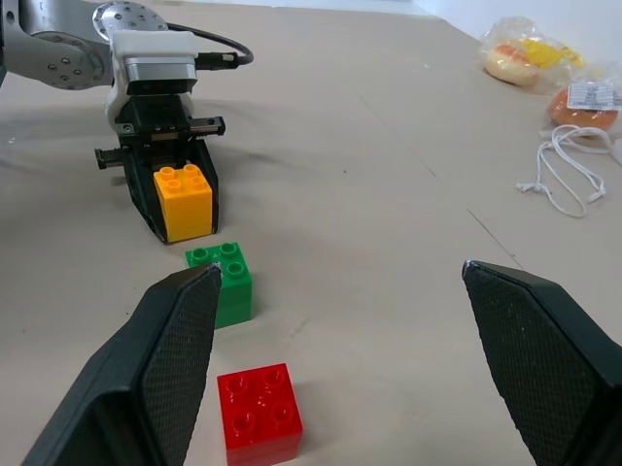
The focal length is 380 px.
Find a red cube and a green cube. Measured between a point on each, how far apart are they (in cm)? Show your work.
Red cube: at (262, 422), depth: about 15.8 cm
Green cube: at (234, 311), depth: about 21.9 cm
Offset in the image plane: about 4.1 cm
Depth offset = 21.9 - 15.8 = 6.1 cm
Distance = sqrt(offset in the image plane^2 + depth offset^2) = sqrt(4.1^2 + 6.1^2) = 7.3 cm
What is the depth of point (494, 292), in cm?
8.7
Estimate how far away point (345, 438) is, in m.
0.188
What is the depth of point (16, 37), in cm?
25.6
